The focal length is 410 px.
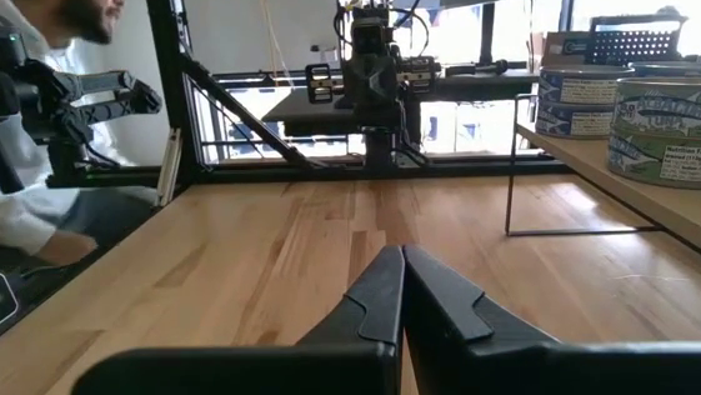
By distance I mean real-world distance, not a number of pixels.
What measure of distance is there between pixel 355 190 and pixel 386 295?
63.2 centimetres

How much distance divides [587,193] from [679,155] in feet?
1.431

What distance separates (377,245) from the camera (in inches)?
20.11

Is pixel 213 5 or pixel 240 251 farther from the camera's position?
pixel 213 5

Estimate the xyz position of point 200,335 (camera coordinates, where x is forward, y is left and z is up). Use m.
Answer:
(0.369, 0.134, -0.124)

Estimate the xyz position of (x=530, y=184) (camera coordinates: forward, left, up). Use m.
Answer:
(0.696, -0.315, 0.023)

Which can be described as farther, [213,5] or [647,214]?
[213,5]

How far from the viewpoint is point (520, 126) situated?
46.3cm

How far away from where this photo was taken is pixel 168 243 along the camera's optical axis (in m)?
0.552

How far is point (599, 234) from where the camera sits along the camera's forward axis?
0.507 metres

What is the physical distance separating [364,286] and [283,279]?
389mm

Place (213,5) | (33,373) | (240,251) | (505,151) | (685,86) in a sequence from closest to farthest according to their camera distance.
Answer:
1. (685,86)
2. (33,373)
3. (240,251)
4. (505,151)
5. (213,5)

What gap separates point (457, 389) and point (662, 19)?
2478 mm

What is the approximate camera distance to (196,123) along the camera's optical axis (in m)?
0.757

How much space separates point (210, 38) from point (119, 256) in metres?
3.115

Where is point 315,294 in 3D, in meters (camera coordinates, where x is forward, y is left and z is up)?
(0.419, 0.035, -0.099)

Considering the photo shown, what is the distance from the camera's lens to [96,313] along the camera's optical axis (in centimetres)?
41.1

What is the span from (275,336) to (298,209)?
29.6cm

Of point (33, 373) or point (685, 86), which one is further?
point (33, 373)

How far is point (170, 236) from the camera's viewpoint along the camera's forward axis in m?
0.569

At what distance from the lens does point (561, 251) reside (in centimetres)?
47.2

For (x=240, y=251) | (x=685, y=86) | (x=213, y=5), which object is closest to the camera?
(x=685, y=86)

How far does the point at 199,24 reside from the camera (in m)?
3.190
